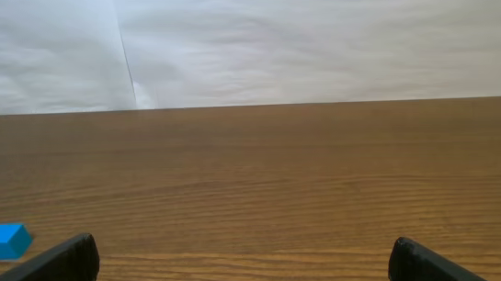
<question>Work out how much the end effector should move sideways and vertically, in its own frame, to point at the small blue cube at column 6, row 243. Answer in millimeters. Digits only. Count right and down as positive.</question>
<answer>-244, 148</answer>
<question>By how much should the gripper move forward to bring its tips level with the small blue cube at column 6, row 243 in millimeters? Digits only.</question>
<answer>150</answer>
